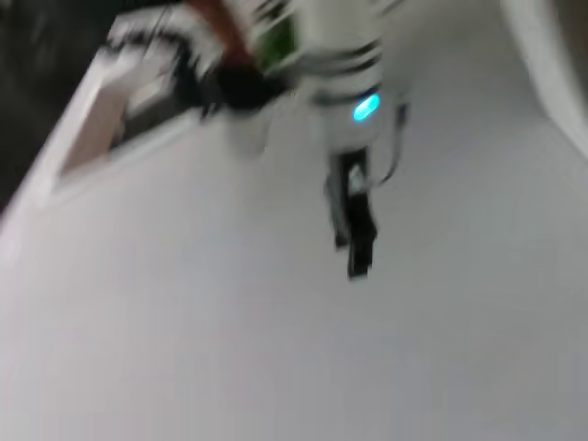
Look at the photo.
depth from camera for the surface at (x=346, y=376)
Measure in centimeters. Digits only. 49.3
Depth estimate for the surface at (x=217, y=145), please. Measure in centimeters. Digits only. 77.7
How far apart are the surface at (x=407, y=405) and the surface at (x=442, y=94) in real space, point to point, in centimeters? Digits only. 33.4
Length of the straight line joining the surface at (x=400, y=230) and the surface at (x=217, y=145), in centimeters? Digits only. 33.0
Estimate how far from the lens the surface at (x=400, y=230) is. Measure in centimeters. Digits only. 54.6
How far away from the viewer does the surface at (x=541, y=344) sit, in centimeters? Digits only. 42.8
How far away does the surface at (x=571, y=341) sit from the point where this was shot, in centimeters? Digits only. 41.9
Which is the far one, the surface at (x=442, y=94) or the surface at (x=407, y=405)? surface at (x=442, y=94)
